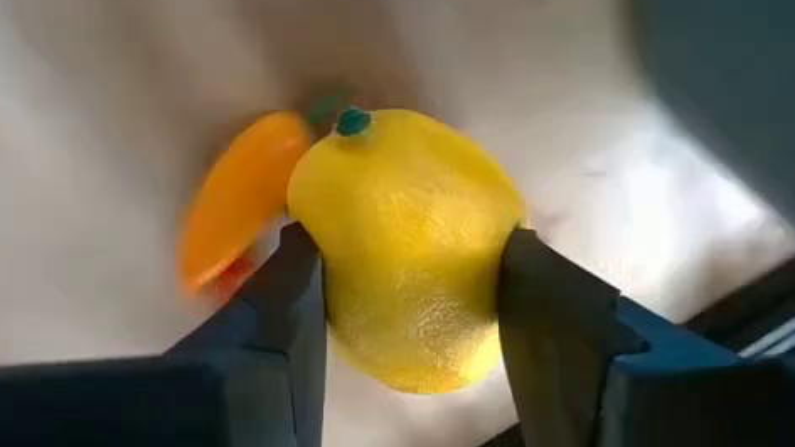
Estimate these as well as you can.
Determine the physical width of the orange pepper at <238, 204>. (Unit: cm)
Somewhere near 1.6 centimeters.
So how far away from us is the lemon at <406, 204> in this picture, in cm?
Approximately 9.3 centimeters.
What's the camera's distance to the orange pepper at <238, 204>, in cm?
It's about 11.3 centimeters away.
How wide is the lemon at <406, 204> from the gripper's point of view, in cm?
That'd be about 3.4 centimeters.
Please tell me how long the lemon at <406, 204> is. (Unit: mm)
Estimated 50 millimeters.
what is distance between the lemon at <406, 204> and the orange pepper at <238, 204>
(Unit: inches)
I get 1.5 inches.
